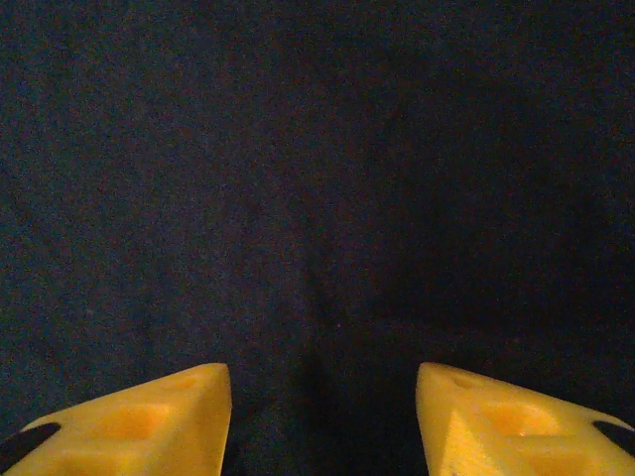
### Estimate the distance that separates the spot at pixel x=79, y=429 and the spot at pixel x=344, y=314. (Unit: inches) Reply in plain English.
About 3.3 in, straight-line.

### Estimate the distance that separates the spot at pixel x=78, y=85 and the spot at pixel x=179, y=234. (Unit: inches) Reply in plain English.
About 2.5 in, straight-line.

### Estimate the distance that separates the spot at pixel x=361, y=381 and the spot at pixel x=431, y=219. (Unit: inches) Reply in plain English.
About 2.0 in, straight-line.

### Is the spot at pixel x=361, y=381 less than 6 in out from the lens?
Yep.

